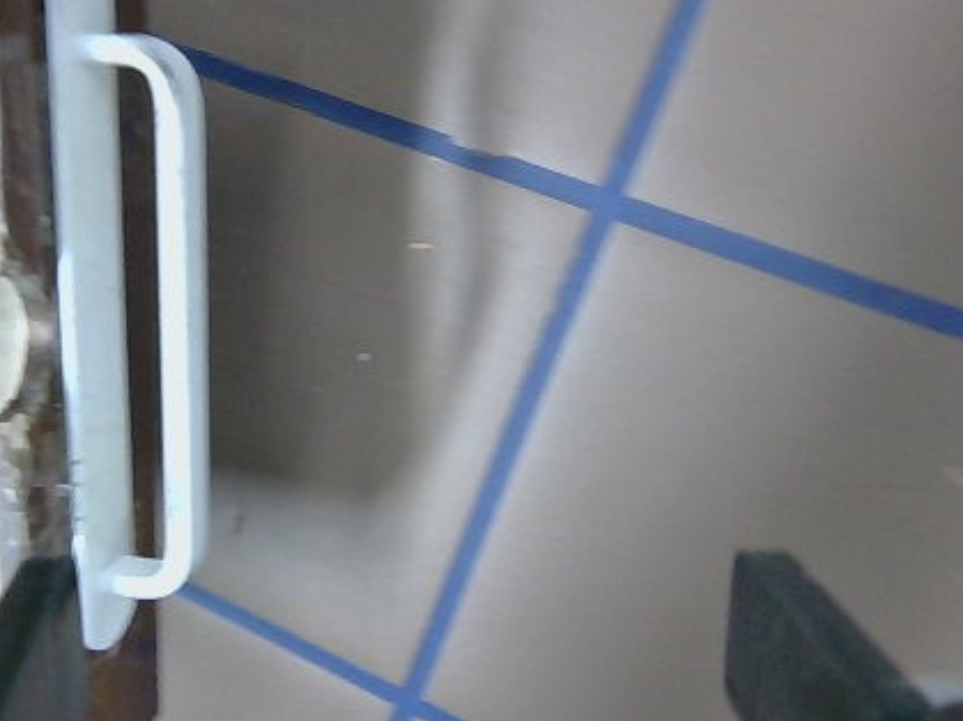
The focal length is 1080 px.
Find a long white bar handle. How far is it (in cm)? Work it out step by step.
Location: (88, 51)
Opposite edges: (122, 35), (147, 597)
Span in the image = √((147 - 122)² + (597 - 35)²) = 563 px
True span ≈ 16.0 cm
Depth = focal length × true span / span in the image = 1080 × 16.0 / 563 = 30.7 cm
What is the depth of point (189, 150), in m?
0.282
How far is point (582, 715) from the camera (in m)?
0.442
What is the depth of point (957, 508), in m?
0.369
